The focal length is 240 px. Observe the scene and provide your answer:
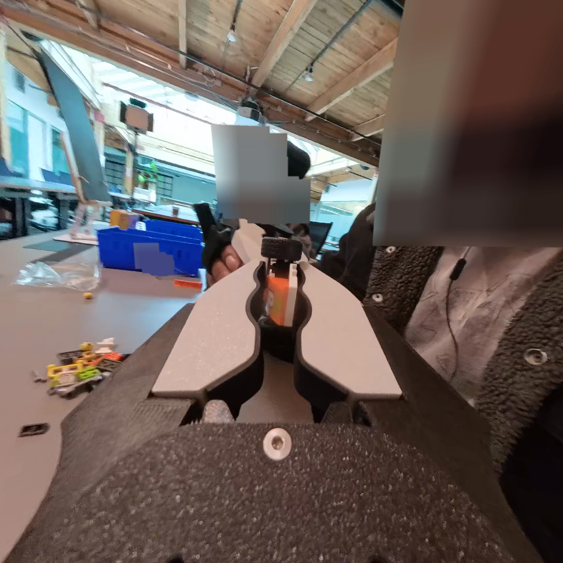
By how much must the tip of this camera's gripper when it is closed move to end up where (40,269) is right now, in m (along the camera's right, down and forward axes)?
(-0.480, -0.014, 0.329)

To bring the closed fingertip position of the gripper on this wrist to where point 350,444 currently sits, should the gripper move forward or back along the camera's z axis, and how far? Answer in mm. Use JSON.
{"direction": "back", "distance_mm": 94}

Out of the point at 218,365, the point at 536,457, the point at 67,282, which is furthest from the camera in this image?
the point at 67,282

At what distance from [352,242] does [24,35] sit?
6539 mm

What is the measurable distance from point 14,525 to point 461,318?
15.10 inches

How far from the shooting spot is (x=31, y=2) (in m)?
3.353

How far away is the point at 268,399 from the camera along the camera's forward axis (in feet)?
0.943

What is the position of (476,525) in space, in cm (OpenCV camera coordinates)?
(3.3, 4.1, 4.0)

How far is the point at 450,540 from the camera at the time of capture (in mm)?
38

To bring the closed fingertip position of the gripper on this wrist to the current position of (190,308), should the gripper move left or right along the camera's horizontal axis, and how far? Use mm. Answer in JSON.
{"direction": "left", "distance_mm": 34}

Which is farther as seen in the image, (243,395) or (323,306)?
(323,306)

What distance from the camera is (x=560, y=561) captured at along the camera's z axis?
16.8cm

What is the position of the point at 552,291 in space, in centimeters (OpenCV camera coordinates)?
(21.8, 0.8, 19.0)

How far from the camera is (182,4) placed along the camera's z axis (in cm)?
278.8

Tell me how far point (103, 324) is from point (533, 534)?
0.521 metres

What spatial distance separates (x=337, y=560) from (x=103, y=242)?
0.803 m

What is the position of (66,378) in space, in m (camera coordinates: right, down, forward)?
(-0.220, 0.099, 0.242)

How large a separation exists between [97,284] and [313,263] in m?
0.474

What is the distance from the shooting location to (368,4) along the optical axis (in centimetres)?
254.3

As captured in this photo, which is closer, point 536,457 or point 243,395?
point 243,395

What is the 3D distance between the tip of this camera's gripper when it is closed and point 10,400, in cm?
28.6

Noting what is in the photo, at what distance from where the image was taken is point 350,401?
0.204 feet

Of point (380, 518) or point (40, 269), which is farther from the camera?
point (40, 269)

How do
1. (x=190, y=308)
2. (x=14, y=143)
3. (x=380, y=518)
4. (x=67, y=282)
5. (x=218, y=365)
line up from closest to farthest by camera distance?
(x=380, y=518) < (x=218, y=365) < (x=190, y=308) < (x=67, y=282) < (x=14, y=143)

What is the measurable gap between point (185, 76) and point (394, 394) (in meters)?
5.770

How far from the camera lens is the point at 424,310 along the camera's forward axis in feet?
0.945

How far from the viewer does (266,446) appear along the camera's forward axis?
50mm
